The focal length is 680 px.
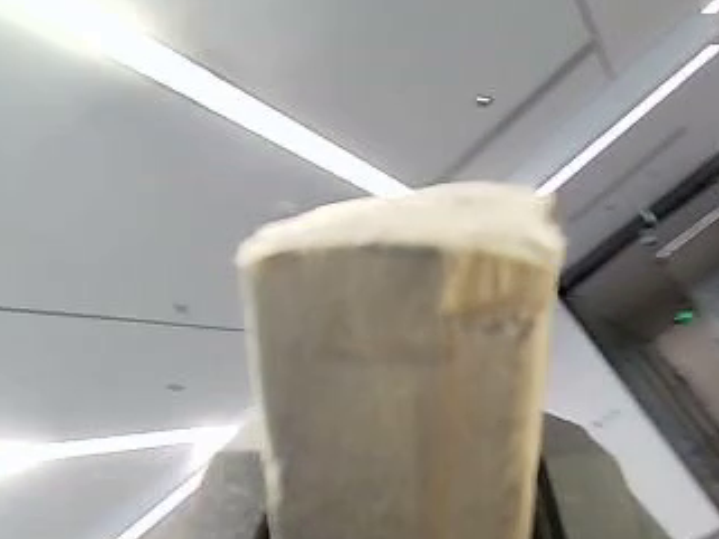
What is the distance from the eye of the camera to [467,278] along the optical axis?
5.7 cm

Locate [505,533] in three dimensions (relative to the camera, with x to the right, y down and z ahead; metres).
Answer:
(0.014, 0.025, 0.060)

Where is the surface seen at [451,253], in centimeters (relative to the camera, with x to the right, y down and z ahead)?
(0.8, -0.1, 5.7)

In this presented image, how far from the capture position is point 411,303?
0.189 feet

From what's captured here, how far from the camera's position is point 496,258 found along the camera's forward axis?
0.187 feet

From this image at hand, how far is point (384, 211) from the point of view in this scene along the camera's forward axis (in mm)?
61

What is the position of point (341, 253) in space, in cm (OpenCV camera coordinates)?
(-0.1, -0.1, 5.8)

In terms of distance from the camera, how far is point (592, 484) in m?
0.068

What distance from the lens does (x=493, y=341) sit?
0.058m

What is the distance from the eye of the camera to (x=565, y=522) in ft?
0.206

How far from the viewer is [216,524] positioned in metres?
0.066

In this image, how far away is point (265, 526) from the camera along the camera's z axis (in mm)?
66
